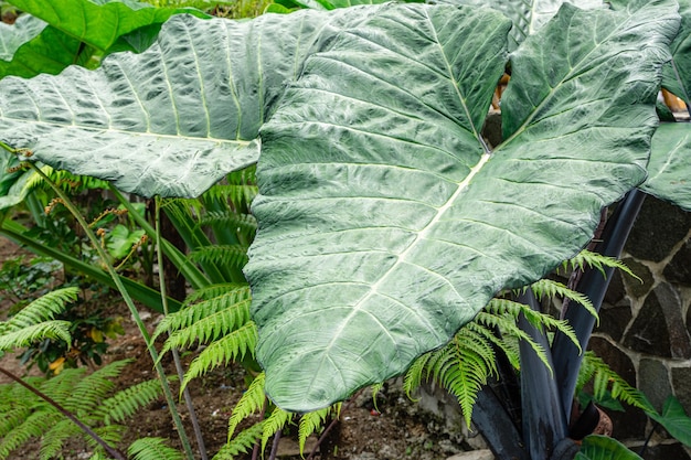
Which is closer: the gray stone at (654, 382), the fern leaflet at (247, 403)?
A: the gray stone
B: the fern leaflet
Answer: B: the fern leaflet
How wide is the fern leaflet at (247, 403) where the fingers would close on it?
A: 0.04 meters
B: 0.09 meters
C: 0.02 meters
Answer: A: 0.04 meters
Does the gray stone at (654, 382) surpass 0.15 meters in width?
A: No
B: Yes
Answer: A: No
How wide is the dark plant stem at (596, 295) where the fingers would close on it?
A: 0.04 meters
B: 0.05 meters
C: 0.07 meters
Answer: B: 0.05 meters
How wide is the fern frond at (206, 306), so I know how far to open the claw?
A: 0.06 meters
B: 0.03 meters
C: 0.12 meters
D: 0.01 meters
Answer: A: 0.06 meters
